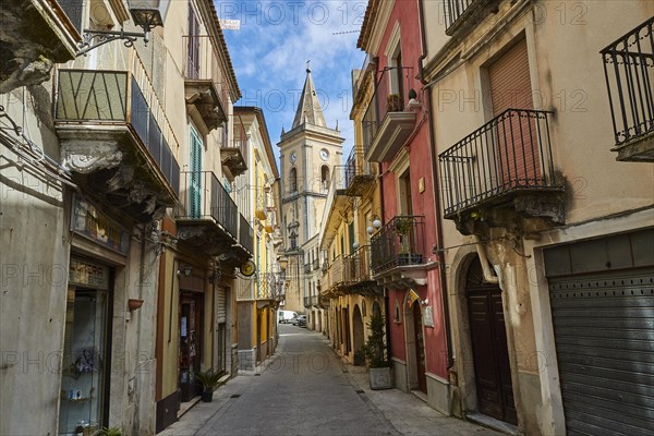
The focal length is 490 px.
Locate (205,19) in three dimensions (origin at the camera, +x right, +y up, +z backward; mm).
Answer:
(-3274, 5359, -13133)

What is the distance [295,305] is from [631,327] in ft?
221

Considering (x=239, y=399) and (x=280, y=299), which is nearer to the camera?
(x=239, y=399)

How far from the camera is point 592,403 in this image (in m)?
5.76

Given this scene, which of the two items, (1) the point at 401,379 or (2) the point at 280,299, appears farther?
(2) the point at 280,299

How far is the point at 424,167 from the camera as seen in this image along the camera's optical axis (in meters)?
10.5

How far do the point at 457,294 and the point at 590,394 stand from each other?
3288 millimetres

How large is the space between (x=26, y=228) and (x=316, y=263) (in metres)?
45.0

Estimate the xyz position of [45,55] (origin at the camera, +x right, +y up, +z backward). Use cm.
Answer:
(-200, 116, -346)

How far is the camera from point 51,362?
16.5 ft

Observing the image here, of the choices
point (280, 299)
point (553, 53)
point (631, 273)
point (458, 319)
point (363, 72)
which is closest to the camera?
point (631, 273)

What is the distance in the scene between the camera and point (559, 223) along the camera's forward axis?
609 cm

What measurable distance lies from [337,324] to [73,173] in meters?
23.9

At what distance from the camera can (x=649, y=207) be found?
4801 millimetres

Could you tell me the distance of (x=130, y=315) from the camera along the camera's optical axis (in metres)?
7.79

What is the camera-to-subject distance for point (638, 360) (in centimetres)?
511

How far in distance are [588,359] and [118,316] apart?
657 cm

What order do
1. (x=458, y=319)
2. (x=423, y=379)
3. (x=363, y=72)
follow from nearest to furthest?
(x=458, y=319) → (x=423, y=379) → (x=363, y=72)

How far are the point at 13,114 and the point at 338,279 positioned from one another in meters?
20.0

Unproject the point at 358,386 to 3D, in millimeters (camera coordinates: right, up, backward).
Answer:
(905, -4904, -14195)

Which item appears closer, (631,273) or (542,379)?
(631,273)

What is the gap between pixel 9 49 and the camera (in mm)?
3244

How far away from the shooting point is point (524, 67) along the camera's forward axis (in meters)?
7.13
